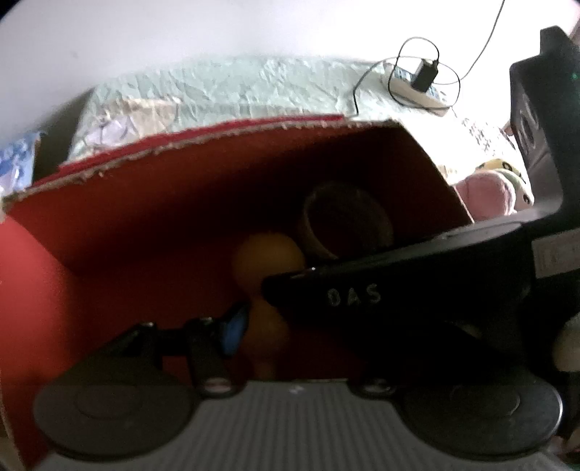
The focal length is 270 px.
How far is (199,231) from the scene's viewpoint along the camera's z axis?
0.685 ft

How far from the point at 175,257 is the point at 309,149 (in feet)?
0.481

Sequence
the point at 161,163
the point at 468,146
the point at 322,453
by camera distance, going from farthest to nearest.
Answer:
the point at 468,146
the point at 161,163
the point at 322,453

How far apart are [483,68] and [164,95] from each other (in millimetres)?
972

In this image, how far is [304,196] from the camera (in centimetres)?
23.2

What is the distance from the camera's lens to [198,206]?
18.1cm

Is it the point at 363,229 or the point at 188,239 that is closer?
the point at 188,239

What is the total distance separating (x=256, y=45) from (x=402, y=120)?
314mm

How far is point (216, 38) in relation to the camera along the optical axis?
14.56 inches

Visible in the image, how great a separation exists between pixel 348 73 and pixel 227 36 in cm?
26.1

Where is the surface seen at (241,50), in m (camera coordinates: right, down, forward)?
(-0.111, -0.366, 0.413)

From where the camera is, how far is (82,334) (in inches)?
6.20

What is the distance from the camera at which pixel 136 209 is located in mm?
152

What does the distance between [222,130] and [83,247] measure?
13.7 centimetres

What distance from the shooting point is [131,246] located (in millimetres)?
184

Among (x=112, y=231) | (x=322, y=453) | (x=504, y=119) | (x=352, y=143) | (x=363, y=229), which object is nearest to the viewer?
(x=322, y=453)

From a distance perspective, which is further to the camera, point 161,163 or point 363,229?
point 363,229

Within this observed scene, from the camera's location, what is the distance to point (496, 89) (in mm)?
747

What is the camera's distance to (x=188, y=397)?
0.169 ft

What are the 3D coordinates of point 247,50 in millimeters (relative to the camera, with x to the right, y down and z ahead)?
(-101, -368, 419)

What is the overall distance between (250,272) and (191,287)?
0.225 ft

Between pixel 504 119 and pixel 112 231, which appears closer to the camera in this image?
pixel 112 231

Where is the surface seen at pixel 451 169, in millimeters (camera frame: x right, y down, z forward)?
(262, -123, 399)
